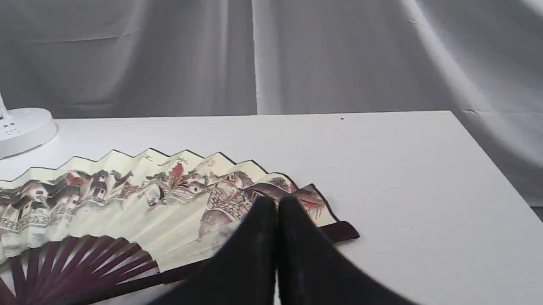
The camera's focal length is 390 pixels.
### Need depth of point [180, 201] from the camera. Report lengths in m.
~0.47 metres.

### Of point [250, 172] and point [420, 12], which sits deeper in the scene?
Point [420, 12].

### I want to know how far point [407, 37] is from the camera. Report lengths in m.
~1.31 metres.

### What is the depth value of point [270, 102]? Report lengths in m.
~1.44 metres.

